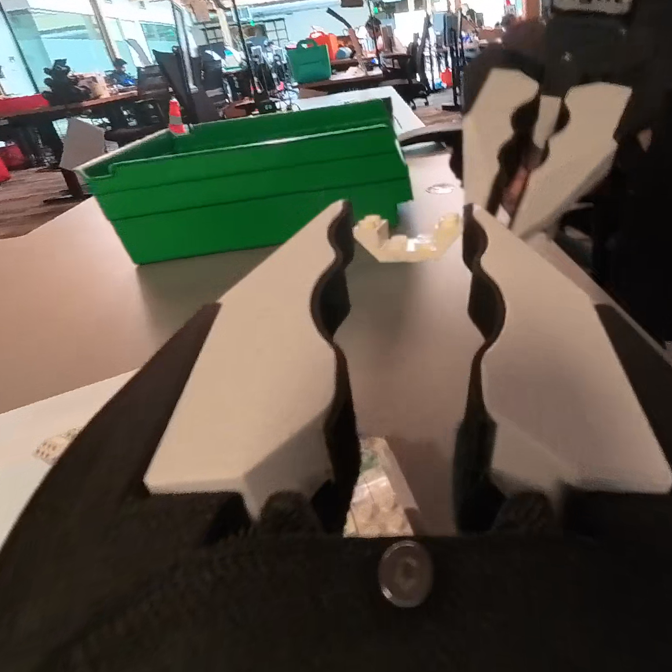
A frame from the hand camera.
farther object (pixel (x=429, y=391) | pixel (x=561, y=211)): pixel (x=429, y=391)
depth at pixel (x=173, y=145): 60.7cm
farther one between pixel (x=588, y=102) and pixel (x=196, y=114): pixel (x=196, y=114)
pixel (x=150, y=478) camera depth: 7.2cm
